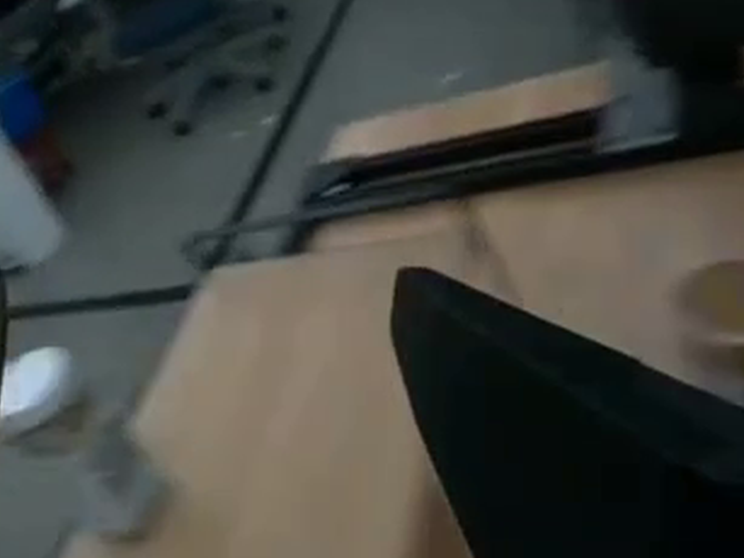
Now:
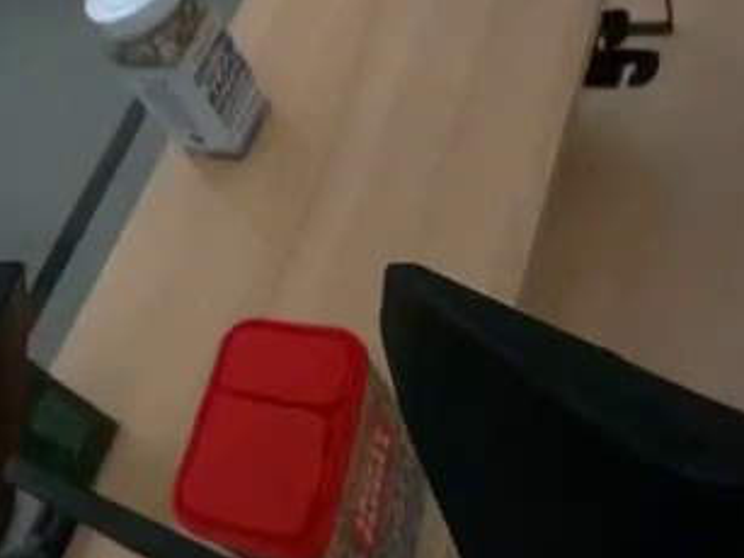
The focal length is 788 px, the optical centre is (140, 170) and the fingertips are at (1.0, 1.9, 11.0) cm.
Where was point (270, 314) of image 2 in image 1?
out of view
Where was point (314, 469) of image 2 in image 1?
out of view
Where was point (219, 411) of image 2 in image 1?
out of view
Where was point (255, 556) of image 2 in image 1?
out of view
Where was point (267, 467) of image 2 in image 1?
out of view
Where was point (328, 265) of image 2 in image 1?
out of view
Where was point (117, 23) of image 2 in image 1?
[19, 415]
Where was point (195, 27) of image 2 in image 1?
[89, 418]
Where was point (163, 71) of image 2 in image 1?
[63, 459]
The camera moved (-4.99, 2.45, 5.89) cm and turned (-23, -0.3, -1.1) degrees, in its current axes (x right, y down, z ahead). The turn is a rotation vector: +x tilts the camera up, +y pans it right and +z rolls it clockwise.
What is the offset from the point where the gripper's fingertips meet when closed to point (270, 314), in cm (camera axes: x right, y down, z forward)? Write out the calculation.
Same point in image 1: out of view, so can't triangulate
Depth by eye ≈ 33.9 cm
Right of the camera = (x - centre x) · depth / focal length = (270 - 140) · 33.9 / 788 = 5.6 cm
Down from the camera = (y - centre y) · depth / focal length = (314 - 170) · 33.9 / 788 = 6.2 cm
Offset = (right, down, depth) - fingertips = (5.6, 6.2, 33.9) - (1.0, 1.9, 11.0) = (4.6, 4.3, 22.9) cm
Between the fingers? no
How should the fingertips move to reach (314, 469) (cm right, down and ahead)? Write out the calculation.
Same point in image 1: out of view, so can't triangulate
Depth by eye ≈ 20.7 cm
Right of the camera = (x - centre x) · depth / focal length = (314 - 140) · 20.7 / 788 = 4.6 cm
Down from the camera = (y - centre y) · depth / focal length = (469 - 170) · 20.7 / 788 = 7.9 cm
Offset = (right, down, depth) - fingertips = (4.6, 7.9, 20.7) - (1.0, 1.9, 11.0) = (3.6, 6.0, 9.7) cm
Between the fingers? no
